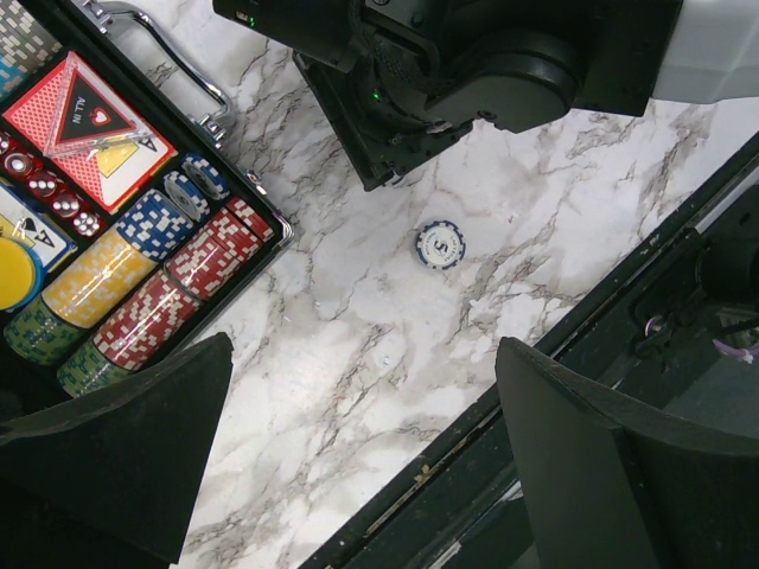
Where is the yellow disc near (17, 266) left-right relative to the gripper fingers, and how far?
Answer: I need to move sideways to line up with the yellow disc near (17, 266), and the move is 0.241 m to the left.
Would moving the gripper 0.3 m in its pointing direction leave it still before the yellow disc near (17, 266)?
Answer: No
Compute the lateral displacement of the metal handle near (211, 123) from the center of the fingertips.
Answer: The TCP must translate sideways to align with the metal handle near (211, 123), by 0.119 m to the left.
how far do the fingers have to go forward to get to the metal handle near (211, 123)
Answer: The gripper's remaining advance to be level with the metal handle near (211, 123) is 0.231 m.
